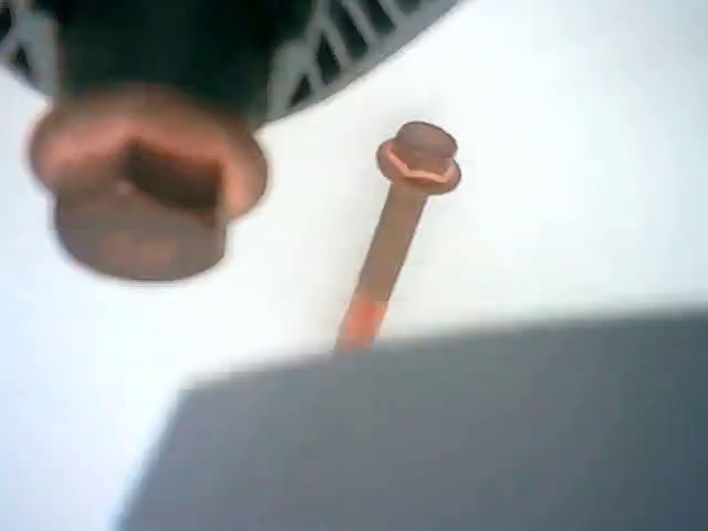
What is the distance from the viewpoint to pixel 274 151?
14.61 inches

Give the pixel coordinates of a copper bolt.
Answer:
(145, 194)
